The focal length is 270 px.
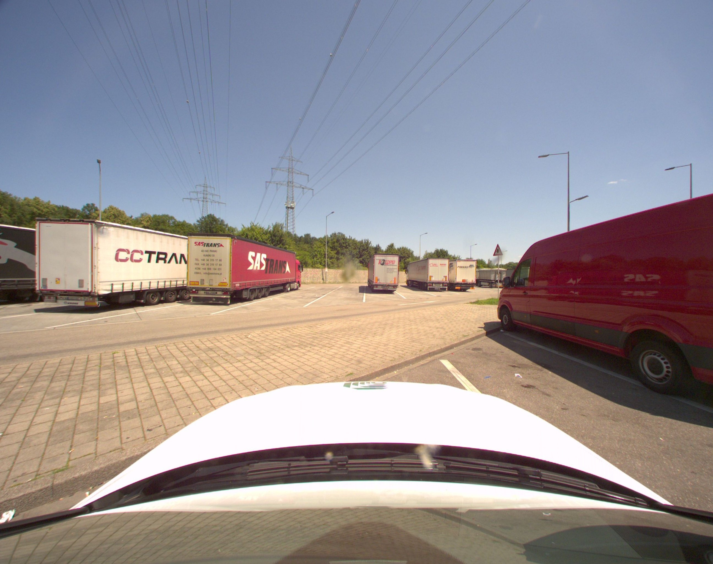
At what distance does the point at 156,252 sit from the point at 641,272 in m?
18.8

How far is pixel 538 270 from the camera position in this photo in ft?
21.2

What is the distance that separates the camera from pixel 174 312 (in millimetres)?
12697

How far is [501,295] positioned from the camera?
844 centimetres

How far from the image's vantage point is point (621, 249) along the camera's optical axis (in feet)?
13.7

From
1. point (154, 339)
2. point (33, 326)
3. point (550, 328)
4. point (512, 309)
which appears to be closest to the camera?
point (550, 328)

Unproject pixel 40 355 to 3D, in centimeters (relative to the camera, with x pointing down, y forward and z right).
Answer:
(149, 538, -649)

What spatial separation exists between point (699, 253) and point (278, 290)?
24670mm

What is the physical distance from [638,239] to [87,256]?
1748 cm

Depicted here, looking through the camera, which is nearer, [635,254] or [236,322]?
[635,254]

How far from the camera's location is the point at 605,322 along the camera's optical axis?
4414mm

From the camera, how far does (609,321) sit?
4.30 m

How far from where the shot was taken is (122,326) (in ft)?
29.9

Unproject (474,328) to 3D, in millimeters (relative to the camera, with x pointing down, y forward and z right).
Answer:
(1412, 8007, 3376)

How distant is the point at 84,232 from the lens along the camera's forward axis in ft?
37.3

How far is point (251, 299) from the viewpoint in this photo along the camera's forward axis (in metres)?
17.8

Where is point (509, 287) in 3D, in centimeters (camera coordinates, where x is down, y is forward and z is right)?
(20, 790, 438)

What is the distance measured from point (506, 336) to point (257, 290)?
16089 millimetres

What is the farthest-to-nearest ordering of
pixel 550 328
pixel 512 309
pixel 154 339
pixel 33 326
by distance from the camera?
1. pixel 33 326
2. pixel 512 309
3. pixel 154 339
4. pixel 550 328

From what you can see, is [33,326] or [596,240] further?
[33,326]

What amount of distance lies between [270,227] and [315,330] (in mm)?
41517

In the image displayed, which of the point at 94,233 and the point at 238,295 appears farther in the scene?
the point at 238,295

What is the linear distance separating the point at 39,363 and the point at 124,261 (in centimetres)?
1065
